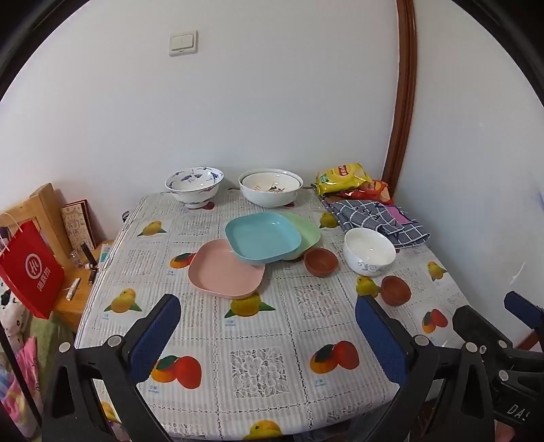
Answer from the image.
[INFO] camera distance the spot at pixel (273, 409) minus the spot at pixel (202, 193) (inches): -13.1
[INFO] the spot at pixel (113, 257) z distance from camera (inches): 16.4
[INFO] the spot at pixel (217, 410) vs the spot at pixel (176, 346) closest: spot at pixel (217, 410)
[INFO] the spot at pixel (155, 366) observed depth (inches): 9.6
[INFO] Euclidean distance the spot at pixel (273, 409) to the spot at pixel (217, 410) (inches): 3.0
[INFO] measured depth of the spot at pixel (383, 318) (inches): 3.2
